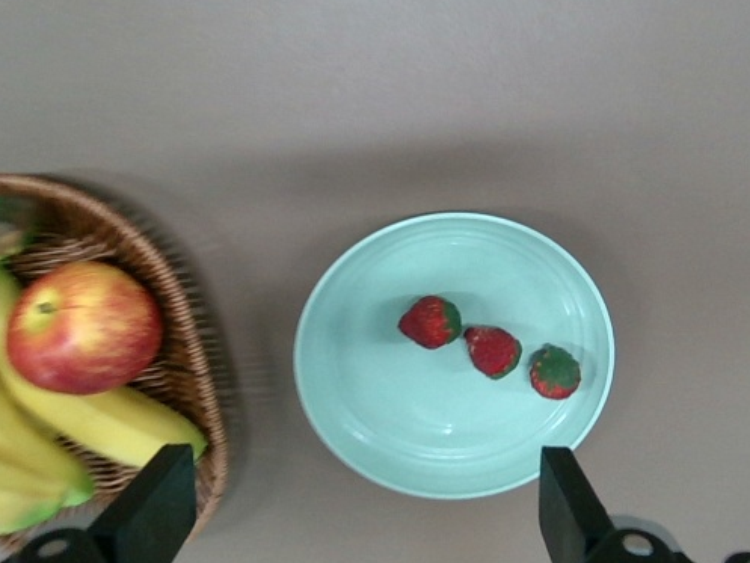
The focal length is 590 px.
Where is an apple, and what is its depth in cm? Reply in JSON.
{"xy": [86, 326], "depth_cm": 30.6}
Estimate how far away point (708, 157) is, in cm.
34.7
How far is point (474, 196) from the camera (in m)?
0.36
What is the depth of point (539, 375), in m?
0.36
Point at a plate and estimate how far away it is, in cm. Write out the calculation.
Pixel: (373, 414)
Opposite edges: (293, 356), (614, 356)
Apparent size = 614 - 293 = 321 px
Actual size ≈ 19.7 cm
Depth = focal length · actual size / apparent size = 590 · 19.7 / 321 = 36.2 cm
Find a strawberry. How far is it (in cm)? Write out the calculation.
Pixel: (492, 349)
Opposite edges: (468, 352), (521, 352)
Apparent size = 521 - 468 = 53 px
Actual size ≈ 3.2 cm
Depth = focal length · actual size / apparent size = 590 · 3.2 / 53 = 35.6 cm
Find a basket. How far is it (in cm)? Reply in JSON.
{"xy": [183, 323], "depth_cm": 34.5}
